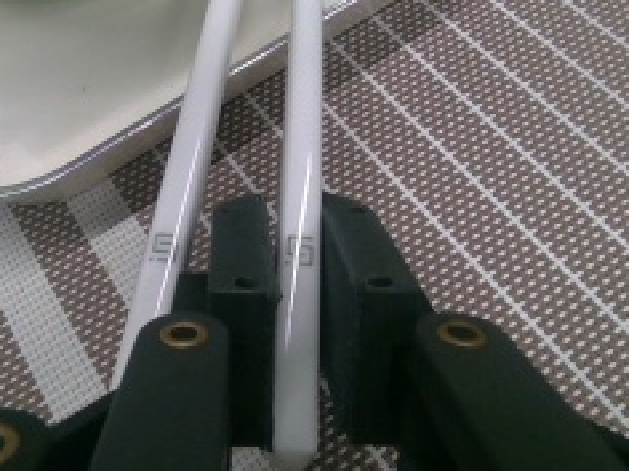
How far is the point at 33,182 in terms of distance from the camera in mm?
104

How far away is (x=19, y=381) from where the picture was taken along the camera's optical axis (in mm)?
109

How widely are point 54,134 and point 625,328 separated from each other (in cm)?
12.5

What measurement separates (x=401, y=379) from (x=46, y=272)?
80mm

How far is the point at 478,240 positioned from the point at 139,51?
3.56 inches

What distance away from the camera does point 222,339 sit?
0.228 ft

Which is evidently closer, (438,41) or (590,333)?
(590,333)

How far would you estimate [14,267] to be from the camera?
11.8cm

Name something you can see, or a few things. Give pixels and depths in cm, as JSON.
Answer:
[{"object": "square white tray", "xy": [67, 115], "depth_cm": 13.0}]

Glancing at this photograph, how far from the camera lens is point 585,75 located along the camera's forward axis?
13.9cm

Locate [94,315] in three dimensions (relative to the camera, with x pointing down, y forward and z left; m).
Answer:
(0.017, 0.115, 0.045)

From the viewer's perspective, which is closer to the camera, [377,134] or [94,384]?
[94,384]

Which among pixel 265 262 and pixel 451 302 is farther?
pixel 451 302

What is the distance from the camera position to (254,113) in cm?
13.4

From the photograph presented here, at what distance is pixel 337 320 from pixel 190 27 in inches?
3.62

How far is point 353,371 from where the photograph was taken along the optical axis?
77 millimetres

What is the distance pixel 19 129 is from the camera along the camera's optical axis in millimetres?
128

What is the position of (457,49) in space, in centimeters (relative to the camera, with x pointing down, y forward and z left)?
(-4.5, 14.2, -3.3)
